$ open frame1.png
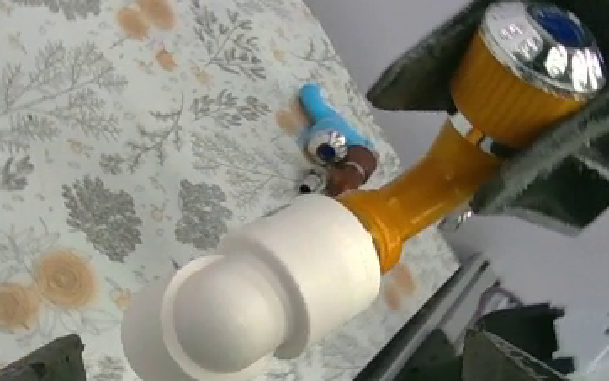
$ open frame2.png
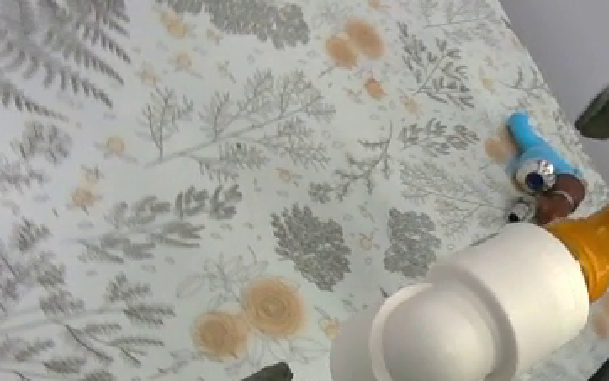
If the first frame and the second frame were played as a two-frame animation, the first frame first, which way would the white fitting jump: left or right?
right
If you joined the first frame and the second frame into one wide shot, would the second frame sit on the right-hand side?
no
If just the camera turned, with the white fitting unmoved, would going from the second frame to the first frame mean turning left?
no
